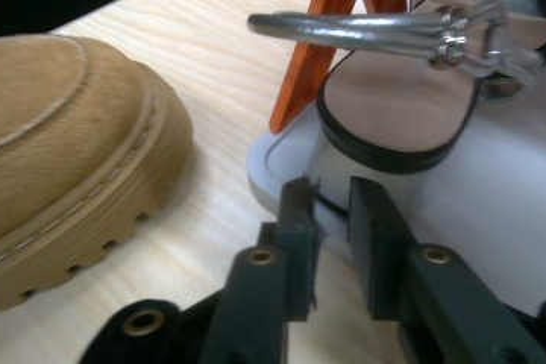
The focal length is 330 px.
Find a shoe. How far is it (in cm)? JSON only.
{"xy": [84, 122], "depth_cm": 11.5}
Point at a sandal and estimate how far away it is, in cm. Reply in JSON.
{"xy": [417, 99], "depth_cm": 11.1}
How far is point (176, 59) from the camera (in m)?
0.218
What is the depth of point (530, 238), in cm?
14.1
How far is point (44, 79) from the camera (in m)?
0.113
